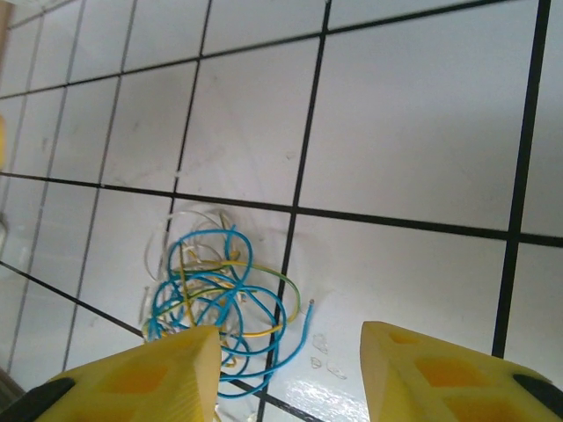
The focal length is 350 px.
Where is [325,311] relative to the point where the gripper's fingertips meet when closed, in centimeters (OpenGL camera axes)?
(1.9, -1.3, -7.7)

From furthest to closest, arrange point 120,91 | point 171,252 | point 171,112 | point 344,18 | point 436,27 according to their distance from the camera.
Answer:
point 120,91
point 171,112
point 171,252
point 344,18
point 436,27

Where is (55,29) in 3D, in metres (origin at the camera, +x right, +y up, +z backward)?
(-0.257, 0.211, -0.392)

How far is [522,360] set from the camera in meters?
0.126

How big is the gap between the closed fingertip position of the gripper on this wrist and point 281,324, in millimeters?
91

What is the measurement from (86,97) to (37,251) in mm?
161

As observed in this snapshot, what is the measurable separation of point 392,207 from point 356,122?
47 millimetres

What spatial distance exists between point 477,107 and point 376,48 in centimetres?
5.9

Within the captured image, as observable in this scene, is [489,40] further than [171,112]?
No

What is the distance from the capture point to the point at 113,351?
10.14 inches

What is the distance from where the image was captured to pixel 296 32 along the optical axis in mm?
203

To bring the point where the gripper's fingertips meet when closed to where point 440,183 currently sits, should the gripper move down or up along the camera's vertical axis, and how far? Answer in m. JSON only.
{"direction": "up", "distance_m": 0.048}

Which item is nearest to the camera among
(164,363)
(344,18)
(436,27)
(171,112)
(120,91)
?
(164,363)

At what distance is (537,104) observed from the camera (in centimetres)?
13.4

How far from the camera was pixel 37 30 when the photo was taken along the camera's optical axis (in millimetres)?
421

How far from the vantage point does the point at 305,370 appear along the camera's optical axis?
17.1cm

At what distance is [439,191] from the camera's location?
14.9cm

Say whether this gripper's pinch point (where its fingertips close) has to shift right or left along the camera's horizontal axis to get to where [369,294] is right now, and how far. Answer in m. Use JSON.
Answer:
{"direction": "right", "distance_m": 0.039}

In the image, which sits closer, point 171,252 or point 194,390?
point 194,390

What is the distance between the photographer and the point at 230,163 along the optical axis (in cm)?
21.8

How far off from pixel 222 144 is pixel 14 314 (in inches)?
12.13

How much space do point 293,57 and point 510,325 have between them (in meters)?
0.171

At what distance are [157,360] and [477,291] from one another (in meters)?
0.122

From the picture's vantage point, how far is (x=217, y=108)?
23.1 cm

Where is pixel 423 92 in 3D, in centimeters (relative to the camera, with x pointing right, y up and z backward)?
(6.5, 5.6, -15.8)

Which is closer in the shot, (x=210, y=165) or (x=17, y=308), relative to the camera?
(x=210, y=165)

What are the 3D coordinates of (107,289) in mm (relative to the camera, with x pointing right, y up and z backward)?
(-136, -59, -271)
